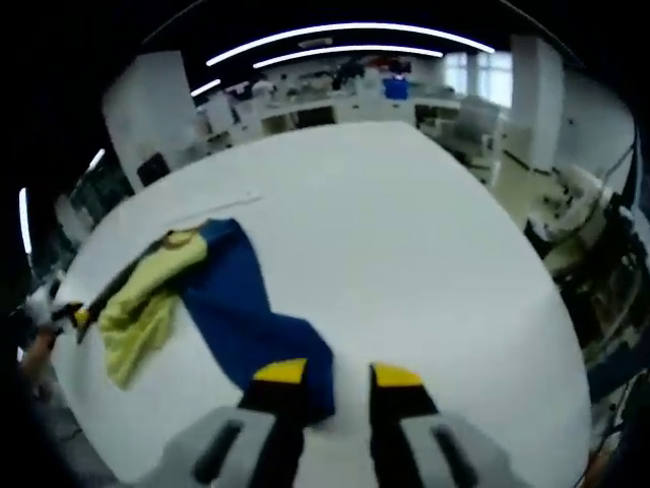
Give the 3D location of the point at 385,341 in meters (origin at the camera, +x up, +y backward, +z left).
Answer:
(-0.069, -0.178, -0.046)

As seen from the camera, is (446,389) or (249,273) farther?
(249,273)

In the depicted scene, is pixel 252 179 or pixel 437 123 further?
pixel 437 123

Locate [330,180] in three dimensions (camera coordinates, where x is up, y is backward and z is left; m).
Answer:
(0.164, -0.397, 0.006)

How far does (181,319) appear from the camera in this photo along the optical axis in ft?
0.720

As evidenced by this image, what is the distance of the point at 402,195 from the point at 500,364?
0.285m

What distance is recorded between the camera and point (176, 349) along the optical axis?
19.1cm

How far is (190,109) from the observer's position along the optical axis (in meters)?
1.981

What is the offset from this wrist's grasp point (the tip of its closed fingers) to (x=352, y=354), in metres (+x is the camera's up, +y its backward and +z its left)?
(-0.024, -0.047, -0.005)

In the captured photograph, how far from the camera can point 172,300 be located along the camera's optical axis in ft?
0.754

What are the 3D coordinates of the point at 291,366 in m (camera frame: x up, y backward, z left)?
(-0.054, -0.101, 0.022)

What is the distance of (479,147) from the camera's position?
140.0 centimetres

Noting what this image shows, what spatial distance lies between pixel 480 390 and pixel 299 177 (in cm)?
47.0

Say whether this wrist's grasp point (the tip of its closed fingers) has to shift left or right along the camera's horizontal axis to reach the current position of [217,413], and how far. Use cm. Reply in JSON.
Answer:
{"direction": "left", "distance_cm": 5.5}

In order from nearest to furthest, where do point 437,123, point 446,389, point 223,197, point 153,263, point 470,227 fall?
point 446,389
point 470,227
point 153,263
point 223,197
point 437,123

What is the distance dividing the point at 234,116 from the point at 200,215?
2.192 metres

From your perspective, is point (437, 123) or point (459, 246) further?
point (437, 123)

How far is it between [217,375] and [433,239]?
29.6cm

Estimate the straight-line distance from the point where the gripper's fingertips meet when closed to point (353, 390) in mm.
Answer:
55

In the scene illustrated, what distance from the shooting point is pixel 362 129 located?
26.76 inches

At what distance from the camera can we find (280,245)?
0.936 feet

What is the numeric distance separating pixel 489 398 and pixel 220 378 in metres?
0.250

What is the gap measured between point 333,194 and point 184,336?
31.6 centimetres

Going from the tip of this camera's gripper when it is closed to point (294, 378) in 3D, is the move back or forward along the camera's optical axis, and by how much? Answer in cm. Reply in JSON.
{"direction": "back", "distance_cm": 3.8}

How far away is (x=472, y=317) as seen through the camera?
17.4 centimetres

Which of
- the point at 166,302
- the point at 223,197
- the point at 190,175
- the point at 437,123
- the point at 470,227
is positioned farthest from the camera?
the point at 437,123

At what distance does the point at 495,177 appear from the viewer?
200.9cm
